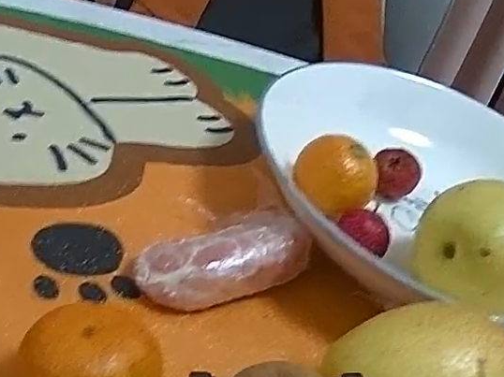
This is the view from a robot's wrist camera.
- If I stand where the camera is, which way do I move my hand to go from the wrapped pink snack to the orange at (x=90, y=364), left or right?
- Left
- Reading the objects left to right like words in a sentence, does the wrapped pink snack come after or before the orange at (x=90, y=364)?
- After
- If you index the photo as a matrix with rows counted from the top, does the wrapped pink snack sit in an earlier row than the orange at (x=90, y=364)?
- Yes
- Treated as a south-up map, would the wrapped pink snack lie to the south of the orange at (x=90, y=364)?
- Yes
